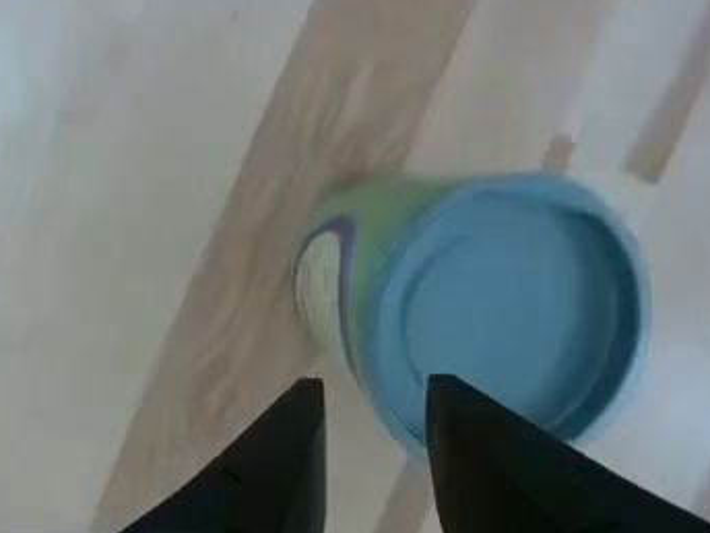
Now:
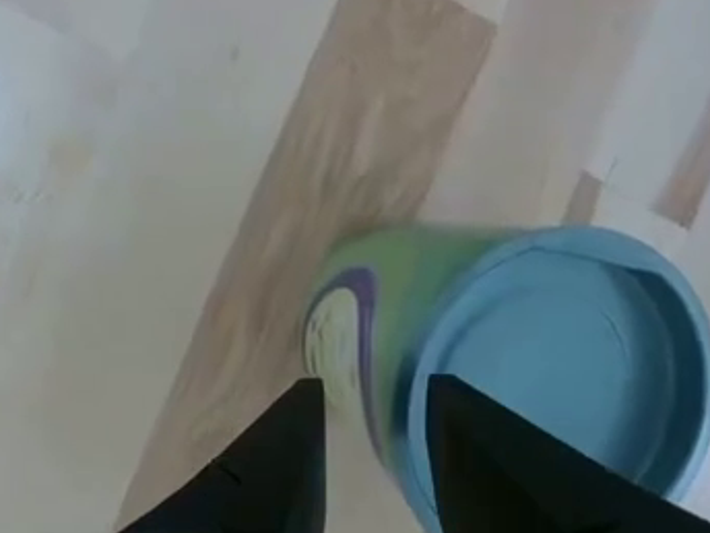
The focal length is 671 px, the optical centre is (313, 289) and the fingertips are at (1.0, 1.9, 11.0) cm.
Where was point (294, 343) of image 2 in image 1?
[285, 281]
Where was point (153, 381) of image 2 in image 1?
[156, 318]
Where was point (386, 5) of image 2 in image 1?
out of view
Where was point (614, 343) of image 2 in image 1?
[560, 283]
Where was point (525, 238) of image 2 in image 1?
[483, 183]
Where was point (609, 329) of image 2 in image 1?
[556, 268]
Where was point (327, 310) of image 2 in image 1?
[314, 252]
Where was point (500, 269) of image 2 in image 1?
[456, 209]
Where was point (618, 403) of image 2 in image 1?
[562, 342]
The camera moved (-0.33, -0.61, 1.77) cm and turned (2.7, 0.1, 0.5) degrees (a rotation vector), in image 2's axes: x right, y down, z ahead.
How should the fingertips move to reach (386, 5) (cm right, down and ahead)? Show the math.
In image 1: out of view, so can't triangulate
Depth by eye ~ 18.7 cm
Right of the camera = (x - centre x) * depth / focal length = (386 - 313) * 18.7 / 671 = 2.0 cm
Down from the camera = (y - centre y) * depth / focal length = (5 - 289) * 18.7 / 671 = -7.9 cm
From the fingertips = (right, down, depth) - fingertips = (2.0, -7.9, 18.7) - (1.0, 1.9, 11.0) = (1.0, -9.8, 7.7) cm
Between the fingers? no
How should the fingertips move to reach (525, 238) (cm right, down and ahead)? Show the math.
In image 1: (483, 183)
Lens distortion: small
Without the rotation = (483, 183) rotated by (-2.7, -0.1, -0.5) degrees = (480, 214)
Disparity in x = 480 - 525 = -45 px
Pixels from centre = 480 - 313 = 167 px
Depth = (focal length * move right - pixels from centre * move ahead) / disparity = (671 * (-0.33) - 167 * 1.77) / (-45) = (-221.43 - 295.59) / (-45) = -517.02 / (-45) = 11.5 cm
Right of the camera = (x - centre x) * depth / focal length = (525 - 313) * 11.5 / 671 = 3.6 cm
Down from the camera = (y - centre y) * depth / focal length = (238 - 289) * 11.5 / 671 = -0.9 cm
From the fingertips = (right, down, depth) - fingertips = (3.6, -0.9, 11.5) - (1.0, 1.9, 11.0) = (2.6, -2.8, 0.5) cm
Between the fingers? no
